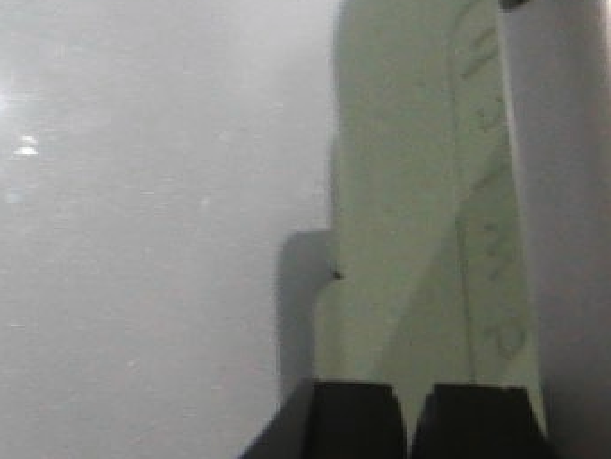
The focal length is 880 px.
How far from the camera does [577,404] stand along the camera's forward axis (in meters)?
0.101

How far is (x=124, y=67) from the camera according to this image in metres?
0.356

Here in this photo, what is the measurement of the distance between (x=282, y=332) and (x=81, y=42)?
135 millimetres

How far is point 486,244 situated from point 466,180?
0.016 meters

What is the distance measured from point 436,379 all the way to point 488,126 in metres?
0.051

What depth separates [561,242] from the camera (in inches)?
4.15

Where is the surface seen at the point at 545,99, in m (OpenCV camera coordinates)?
(0.030, -0.017, 0.109)

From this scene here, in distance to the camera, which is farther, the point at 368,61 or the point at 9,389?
the point at 9,389

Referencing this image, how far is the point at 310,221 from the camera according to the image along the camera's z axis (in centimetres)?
35.9

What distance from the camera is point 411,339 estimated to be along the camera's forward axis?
0.184 meters

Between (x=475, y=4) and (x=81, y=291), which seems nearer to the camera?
(x=475, y=4)

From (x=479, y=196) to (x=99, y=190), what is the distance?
0.201m

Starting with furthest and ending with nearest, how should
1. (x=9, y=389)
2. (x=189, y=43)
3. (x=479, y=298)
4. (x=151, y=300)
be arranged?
(x=189, y=43)
(x=151, y=300)
(x=9, y=389)
(x=479, y=298)

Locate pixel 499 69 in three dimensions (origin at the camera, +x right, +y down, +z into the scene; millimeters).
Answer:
(37, -31, 168)

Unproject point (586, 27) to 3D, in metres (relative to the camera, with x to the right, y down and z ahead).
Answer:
(0.034, -0.024, 0.103)

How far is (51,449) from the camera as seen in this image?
303 millimetres

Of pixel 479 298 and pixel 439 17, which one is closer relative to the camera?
pixel 479 298

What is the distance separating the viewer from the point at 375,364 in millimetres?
196

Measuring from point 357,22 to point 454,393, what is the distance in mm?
136

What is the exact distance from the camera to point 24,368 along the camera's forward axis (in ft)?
1.013

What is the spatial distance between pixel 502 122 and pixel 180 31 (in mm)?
230

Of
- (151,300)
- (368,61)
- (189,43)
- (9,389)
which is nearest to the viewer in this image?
(368,61)

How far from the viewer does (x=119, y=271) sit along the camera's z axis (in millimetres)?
329
